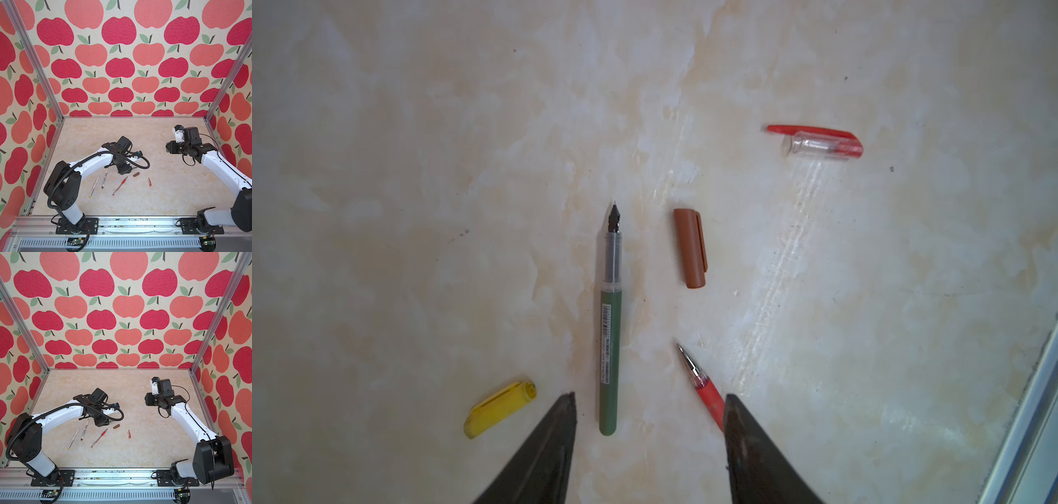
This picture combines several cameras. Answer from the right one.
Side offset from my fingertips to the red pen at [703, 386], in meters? right 0.033m
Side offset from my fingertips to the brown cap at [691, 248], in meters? right 0.025m
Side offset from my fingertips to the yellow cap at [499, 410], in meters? left 0.084m
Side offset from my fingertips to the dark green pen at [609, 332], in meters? left 0.021m
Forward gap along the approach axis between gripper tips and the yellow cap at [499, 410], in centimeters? 4.4cm
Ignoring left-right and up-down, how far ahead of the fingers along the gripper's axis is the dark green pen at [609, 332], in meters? 0.061m
